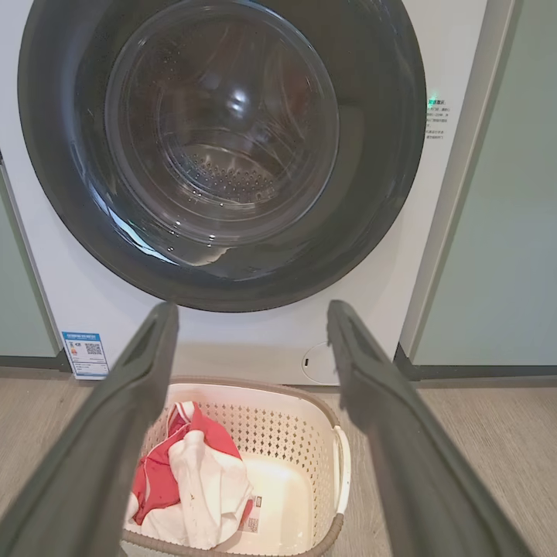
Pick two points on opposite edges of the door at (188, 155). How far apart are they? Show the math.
Physical size ≈ 48.1 cm
Edges: (30, 155), (419, 155)
Size in the image = 419 − 30 = 389 px
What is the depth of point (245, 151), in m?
0.53
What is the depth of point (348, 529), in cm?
54.0
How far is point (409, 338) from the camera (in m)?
0.71
